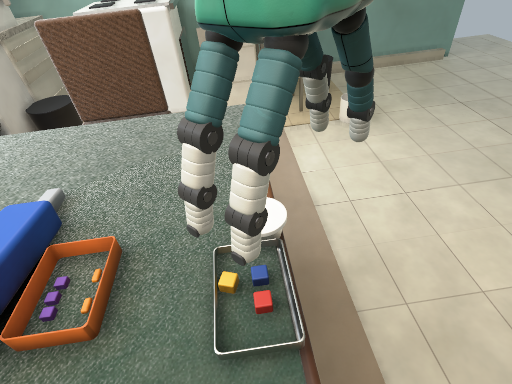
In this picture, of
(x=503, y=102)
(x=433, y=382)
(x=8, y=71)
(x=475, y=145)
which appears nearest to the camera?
(x=433, y=382)

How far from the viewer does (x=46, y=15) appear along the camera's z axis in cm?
268.3

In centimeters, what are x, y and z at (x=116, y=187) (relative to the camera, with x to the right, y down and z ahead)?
(-32.7, -1.1, 70.9)

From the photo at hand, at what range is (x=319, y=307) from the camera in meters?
1.228

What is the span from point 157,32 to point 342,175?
1787mm

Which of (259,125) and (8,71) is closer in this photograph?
(259,125)

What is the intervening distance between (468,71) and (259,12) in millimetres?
3708

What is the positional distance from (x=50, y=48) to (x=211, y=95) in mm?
1701

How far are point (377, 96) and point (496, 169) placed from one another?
3.974ft

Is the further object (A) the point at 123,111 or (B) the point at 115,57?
(A) the point at 123,111

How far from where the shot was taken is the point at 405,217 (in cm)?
157.8

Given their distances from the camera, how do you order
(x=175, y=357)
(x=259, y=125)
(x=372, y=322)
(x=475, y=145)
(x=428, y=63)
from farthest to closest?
(x=428, y=63) > (x=475, y=145) > (x=372, y=322) > (x=175, y=357) > (x=259, y=125)

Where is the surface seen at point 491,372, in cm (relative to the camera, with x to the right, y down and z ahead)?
(78.8, 60.4, 101.4)

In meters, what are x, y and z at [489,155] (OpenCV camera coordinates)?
(1.479, -0.231, 1.918)

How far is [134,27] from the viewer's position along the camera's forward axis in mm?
1405

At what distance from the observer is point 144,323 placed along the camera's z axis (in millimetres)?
444

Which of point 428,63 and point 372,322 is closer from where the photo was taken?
point 372,322

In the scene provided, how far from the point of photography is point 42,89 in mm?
2550

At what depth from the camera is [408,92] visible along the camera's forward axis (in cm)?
272.5

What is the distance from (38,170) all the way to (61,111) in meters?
1.867

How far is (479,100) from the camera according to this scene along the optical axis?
2.493 meters

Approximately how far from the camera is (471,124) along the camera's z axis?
2.219 meters
